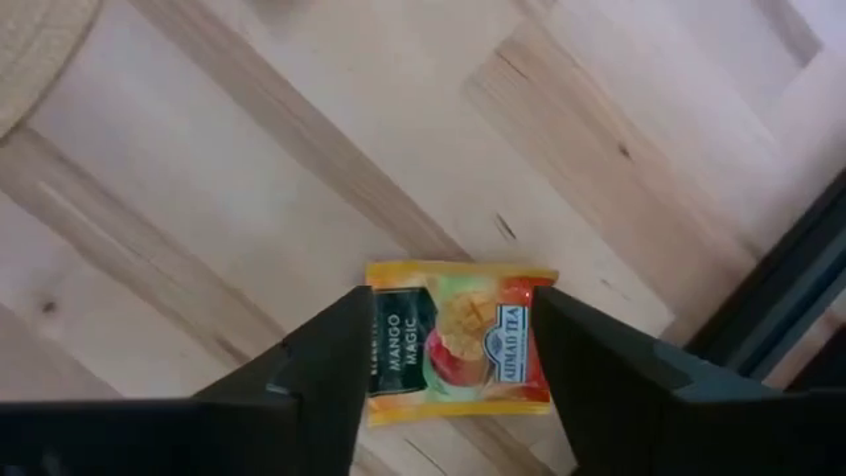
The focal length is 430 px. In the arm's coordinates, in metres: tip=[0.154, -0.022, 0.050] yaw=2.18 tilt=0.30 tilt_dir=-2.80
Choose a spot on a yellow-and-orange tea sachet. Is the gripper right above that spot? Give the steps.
Yellow-and-orange tea sachet: at (460, 340)
Spot straight below the gripper: (436, 273)
Offset right in the image ~ 0.010 m
Offset up in the image ~ -0.026 m
Image right, in the arm's axes = (cos(yaw), sin(yaw)) = (cos(2.18), sin(2.18)) = (-0.572, 0.820)
Image up, in the arm's axes = (-sin(yaw), cos(yaw)) = (-0.820, -0.572)
Move = offset right * image right + offset up * image up = 0.010 * (-0.572, 0.820) + (-0.026) * (-0.820, -0.572) = (0.016, 0.023) m
Goal = tip + move = (0.154, -0.022) + (0.016, 0.023) = (0.170, 0.001) m
Distance to move = sqrt(0.016**2 + 0.023**2) = 0.028 m
Lined up (within 0.02 m)? 0.028 >= 0.02, so no
